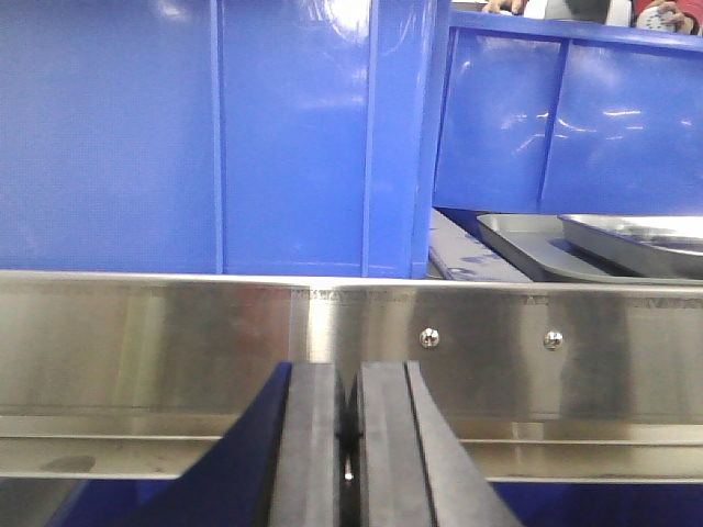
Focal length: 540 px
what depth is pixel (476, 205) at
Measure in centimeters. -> Approx. 53.9 centimeters.
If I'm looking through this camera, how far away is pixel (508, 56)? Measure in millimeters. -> Approx. 509 millimeters.
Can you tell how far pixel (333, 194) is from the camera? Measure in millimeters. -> Approx. 269 millimeters.
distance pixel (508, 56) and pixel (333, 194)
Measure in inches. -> Approx. 12.8 inches.
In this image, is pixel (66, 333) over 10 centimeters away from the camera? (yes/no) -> Yes.
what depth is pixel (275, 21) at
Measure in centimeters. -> Approx. 24.7 centimeters.
